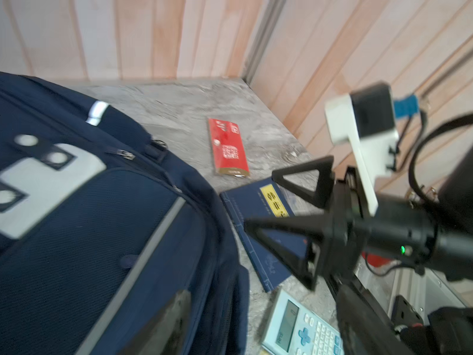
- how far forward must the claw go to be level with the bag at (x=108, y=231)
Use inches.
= 4.6
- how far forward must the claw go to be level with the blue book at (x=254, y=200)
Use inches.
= 11.3
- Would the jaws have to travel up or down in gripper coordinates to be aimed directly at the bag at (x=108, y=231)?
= down
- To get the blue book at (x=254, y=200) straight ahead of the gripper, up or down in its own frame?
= down
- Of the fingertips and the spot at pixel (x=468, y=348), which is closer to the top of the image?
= The fingertips.
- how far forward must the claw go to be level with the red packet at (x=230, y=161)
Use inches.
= 13.8
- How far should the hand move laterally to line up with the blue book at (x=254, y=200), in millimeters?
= left 11
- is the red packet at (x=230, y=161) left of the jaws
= Yes.
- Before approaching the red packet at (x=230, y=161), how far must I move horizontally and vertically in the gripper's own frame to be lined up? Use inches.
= left 2.5, then down 2.8
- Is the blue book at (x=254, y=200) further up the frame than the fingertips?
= Yes.
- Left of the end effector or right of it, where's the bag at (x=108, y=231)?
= left
